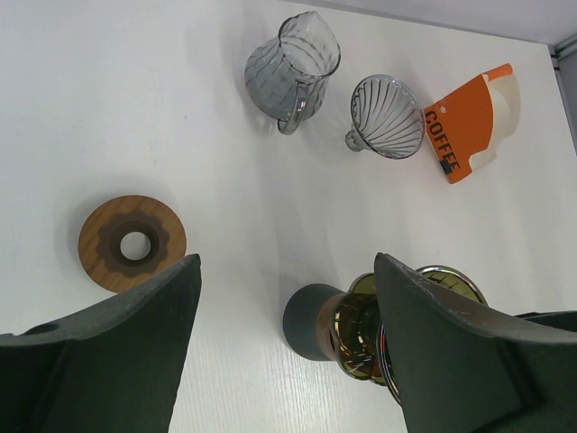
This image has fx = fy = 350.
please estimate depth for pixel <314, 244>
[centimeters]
The depth is 45.1 cm.

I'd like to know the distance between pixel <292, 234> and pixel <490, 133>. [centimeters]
29.7 cm

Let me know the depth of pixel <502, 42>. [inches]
Depth: 26.6 in.

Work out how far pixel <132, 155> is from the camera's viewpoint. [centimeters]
38.7 cm from the camera.

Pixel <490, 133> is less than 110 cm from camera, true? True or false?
True.

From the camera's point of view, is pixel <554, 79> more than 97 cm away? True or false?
False.

